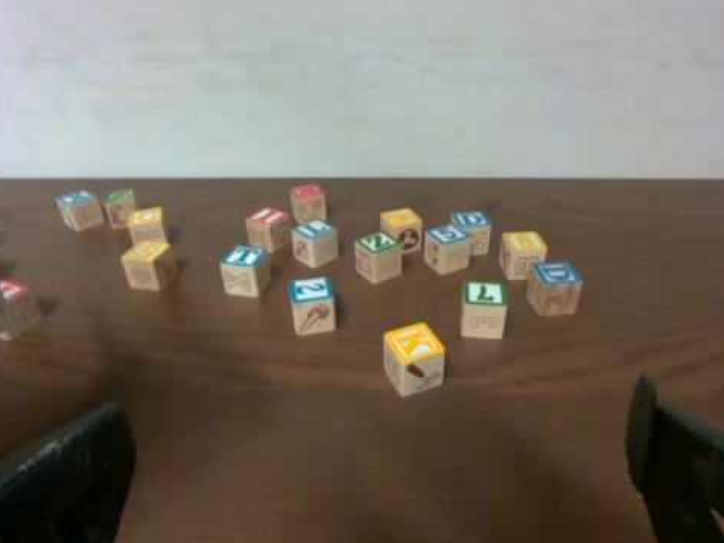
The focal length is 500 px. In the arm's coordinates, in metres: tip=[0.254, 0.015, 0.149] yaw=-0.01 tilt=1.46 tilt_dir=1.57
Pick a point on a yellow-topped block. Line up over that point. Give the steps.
Yellow-topped block: pixel (412, 358)
Going straight down, the gripper lands: below the picture
Error right in the picture ≈ 0.016 m
Error up in the picture ≈ 0.169 m
Picture right, in the arm's axes = (cos(yaw), sin(yaw)) = (cos(-0.01), sin(-0.01)) = (1.000, -0.010)
Picture up, in the arm's axes = (-sin(yaw), cos(yaw)) = (0.010, 1.000)
Move = error right · picture right + error up · picture up = 0.016 · (1.000, -0.010) + 0.169 · (0.010, 1.000) = (0.018, 0.169) m
Target = tip + move = (0.254, 0.015) + (0.018, 0.169) = (0.272, 0.184) m
Length of the move = √(0.018² + 0.169²) = 0.170 m
Already lined up (within 0.02 m)? 0.170 ≥ 0.02, so no
